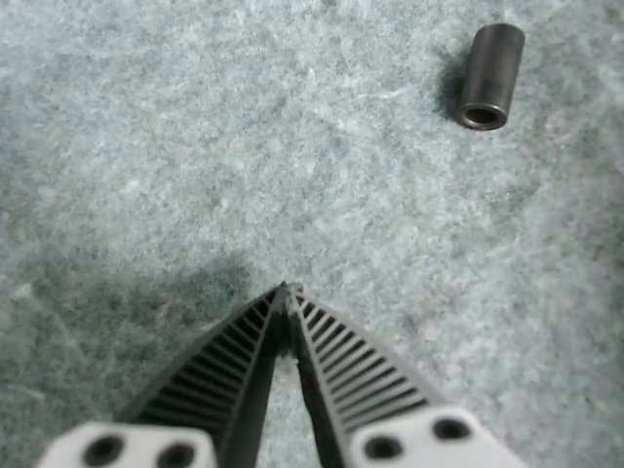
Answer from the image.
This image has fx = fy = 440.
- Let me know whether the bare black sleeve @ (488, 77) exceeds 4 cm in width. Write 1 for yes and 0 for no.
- 0
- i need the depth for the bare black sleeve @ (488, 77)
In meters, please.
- 0.151 m
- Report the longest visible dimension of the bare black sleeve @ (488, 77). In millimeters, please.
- 37 mm
